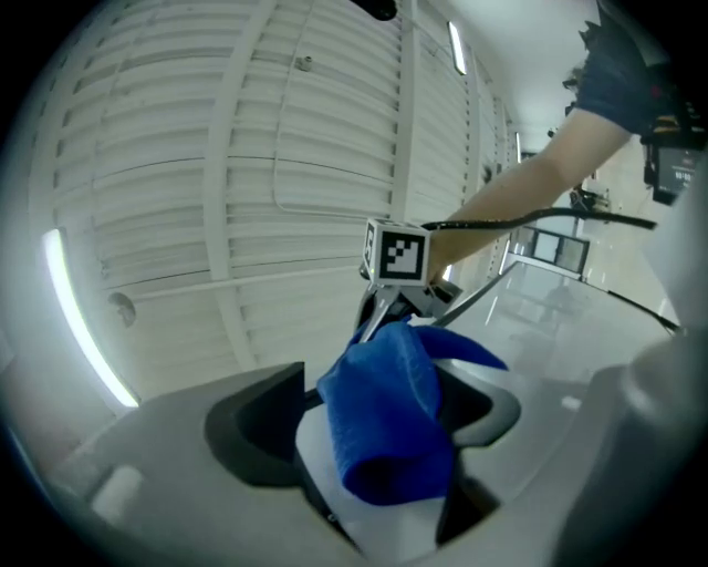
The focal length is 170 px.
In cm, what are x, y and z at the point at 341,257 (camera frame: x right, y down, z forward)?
(-19.9, -21.7, 142.4)

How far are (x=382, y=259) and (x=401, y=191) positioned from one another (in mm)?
1450

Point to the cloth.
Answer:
(386, 428)

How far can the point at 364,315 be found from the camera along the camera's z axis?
27.6cm

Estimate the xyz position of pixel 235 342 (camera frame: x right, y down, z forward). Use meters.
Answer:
(-1.013, 0.472, 1.080)

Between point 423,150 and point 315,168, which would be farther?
point 423,150

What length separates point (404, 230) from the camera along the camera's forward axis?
0.592 feet

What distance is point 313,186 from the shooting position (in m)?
1.09

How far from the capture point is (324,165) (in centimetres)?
107.2

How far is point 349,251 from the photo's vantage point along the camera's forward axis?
1449 millimetres

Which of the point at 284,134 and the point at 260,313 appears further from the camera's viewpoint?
the point at 260,313

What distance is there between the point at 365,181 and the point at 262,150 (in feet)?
2.70

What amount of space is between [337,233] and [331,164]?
538mm

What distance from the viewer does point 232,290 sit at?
98.9cm

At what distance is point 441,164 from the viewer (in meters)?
1.78

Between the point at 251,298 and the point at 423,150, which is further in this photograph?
the point at 423,150

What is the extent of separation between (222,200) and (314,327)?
4.038 ft

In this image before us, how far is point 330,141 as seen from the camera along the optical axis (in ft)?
3.33
